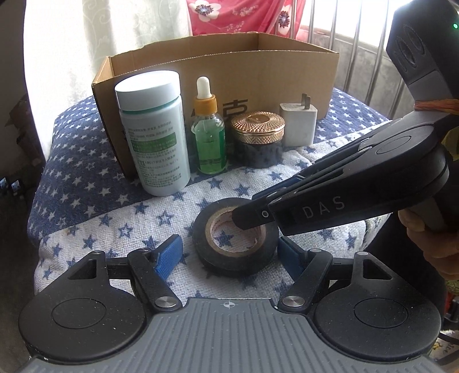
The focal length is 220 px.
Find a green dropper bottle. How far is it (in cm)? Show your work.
Position in the image: (208, 126)
Opposite edges: (191, 126), (224, 124)
Span in the image = √((224 − 191)² + (126 − 124)²) = 33 px
Real span ≈ 3.0 cm
Distance = focal length × real span / span in the image = 220 × 3.0 / 33 = 20.0 cm
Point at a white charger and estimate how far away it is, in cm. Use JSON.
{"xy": [300, 117], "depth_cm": 22.2}
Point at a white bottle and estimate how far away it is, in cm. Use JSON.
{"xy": [149, 99], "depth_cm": 12.8}
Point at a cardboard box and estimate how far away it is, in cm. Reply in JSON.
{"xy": [252, 70], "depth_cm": 19.6}
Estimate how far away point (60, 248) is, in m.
0.14
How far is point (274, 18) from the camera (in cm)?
95.8
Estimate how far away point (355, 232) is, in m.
0.17
